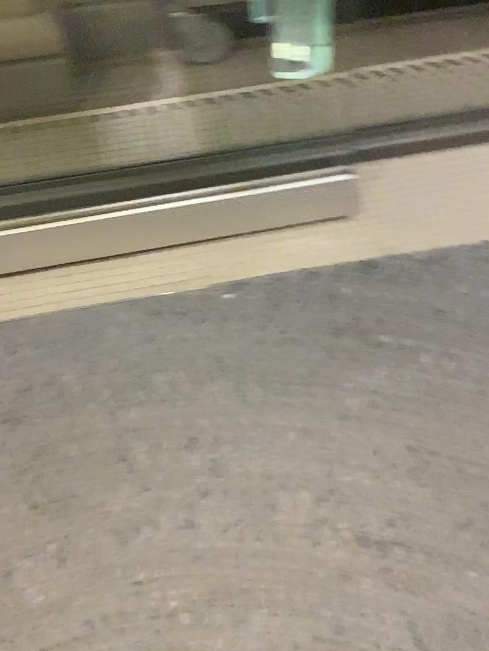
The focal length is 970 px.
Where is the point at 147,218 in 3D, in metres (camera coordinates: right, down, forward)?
(-0.18, -0.20, 1.77)

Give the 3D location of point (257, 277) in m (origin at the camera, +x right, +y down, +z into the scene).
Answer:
(0.02, -0.09, 1.77)

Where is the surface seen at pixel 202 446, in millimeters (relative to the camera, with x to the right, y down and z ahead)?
(-67, 191, 1553)

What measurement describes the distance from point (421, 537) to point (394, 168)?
0.78m

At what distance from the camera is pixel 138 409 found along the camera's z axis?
1601mm

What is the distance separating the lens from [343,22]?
2.28 metres

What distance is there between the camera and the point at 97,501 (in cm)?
150

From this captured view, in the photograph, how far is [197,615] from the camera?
1.38 metres

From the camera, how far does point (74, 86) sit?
6.98ft

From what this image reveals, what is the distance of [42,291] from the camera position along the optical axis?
1.77 metres

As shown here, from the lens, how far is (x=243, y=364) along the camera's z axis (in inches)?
64.9

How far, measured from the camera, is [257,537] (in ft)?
4.77

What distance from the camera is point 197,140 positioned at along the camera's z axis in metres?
2.07
